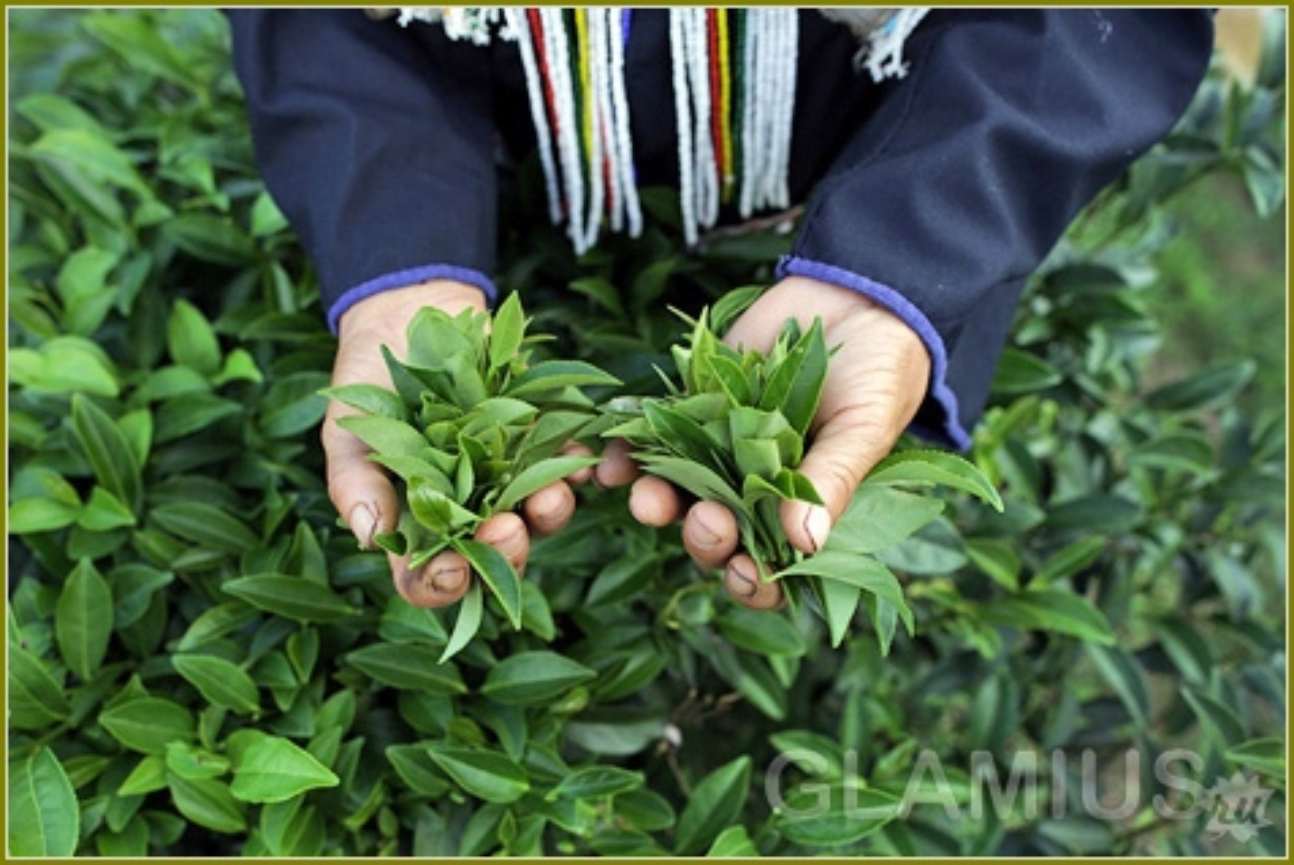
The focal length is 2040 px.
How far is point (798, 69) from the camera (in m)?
1.086
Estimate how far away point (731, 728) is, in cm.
118.3
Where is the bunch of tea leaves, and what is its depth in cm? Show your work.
Pixel: (763, 456)
Endpoints: (674, 359), (912, 622)
Span in the image = √((912 − 674)² + (622 − 359)²) = 355 px
True span ≈ 15.3 cm
Distance from the camera = focal length × true span / span in the image = 2040 × 15.3 / 355 = 87.9 cm
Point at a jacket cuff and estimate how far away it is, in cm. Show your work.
Pixel: (918, 324)
Endpoints: (798, 256), (969, 446)
Span in the image = √((969 − 798)² + (446 − 256)²) = 256 px
True span ≈ 12.8 cm
Distance from the camera = focal length × true span / span in the image = 2040 × 12.8 / 256 = 102.0 cm
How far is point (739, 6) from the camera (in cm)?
104.0
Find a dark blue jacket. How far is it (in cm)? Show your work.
Pixel: (855, 155)
Endpoints: (261, 147), (1148, 147)
Span in the image = 1148 − 261 = 887 px
True span ≈ 44.6 cm
Distance from the camera = focal length × true span / span in the image = 2040 × 44.6 / 887 = 102.6 cm
